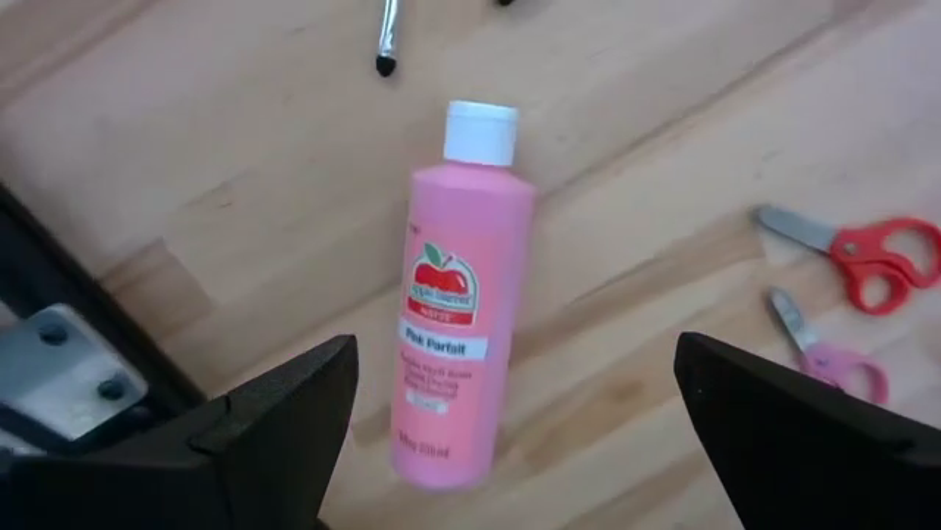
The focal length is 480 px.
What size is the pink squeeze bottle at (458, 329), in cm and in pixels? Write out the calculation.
True span ≈ 16.1 cm
Edges: (442, 488), (482, 103)
Span in pixels = √((482 - 442)² + (488 - 103)²) = 387 px
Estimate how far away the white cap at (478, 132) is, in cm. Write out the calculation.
True span ≈ 2.6 cm
Edges: (447, 129), (514, 137)
Span in pixels = √((514 - 447)² + (137 - 129)²) = 67 px
Depth = focal length × true span / span in pixels = 480 × 2.6 / 67 = 18.6 cm
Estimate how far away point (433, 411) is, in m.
0.200
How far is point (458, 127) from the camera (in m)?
0.180
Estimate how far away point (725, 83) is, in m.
0.225
